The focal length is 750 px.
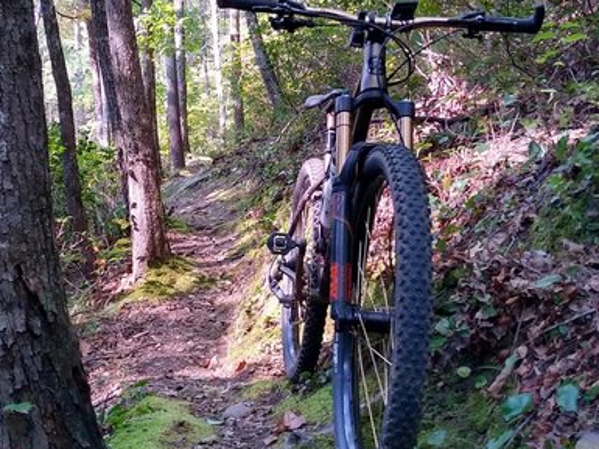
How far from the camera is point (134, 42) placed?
8.08 metres

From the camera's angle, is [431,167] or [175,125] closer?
[431,167]

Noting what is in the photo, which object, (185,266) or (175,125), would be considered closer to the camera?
(185,266)

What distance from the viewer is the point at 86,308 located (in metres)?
7.58

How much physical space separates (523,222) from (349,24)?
127cm

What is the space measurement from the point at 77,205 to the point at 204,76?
29599 mm

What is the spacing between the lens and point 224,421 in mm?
4070

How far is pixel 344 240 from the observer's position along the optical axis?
3188 millimetres

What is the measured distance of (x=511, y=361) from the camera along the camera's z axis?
2856mm

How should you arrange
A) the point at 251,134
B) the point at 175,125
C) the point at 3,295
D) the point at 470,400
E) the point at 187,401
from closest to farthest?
the point at 3,295 < the point at 470,400 < the point at 187,401 < the point at 251,134 < the point at 175,125

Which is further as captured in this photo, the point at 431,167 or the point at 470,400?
the point at 431,167

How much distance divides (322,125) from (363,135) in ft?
16.3

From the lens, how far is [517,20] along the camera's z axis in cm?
321

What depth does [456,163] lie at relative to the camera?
494 centimetres

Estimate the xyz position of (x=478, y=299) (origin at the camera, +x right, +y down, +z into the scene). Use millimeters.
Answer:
(705, 298, 3124)

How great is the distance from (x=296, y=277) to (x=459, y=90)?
8.32 feet

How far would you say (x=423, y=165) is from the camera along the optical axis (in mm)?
5275

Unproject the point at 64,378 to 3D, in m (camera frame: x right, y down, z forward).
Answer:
(-0.83, 0.54, 2.58)

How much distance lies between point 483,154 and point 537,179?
91 centimetres

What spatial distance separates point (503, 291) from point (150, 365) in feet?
10.6

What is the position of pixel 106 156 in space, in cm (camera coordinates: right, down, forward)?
(-265, -94, 1006)

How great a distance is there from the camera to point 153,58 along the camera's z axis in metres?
15.7

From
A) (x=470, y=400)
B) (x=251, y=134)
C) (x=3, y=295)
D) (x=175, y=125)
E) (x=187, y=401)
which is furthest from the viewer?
(x=175, y=125)
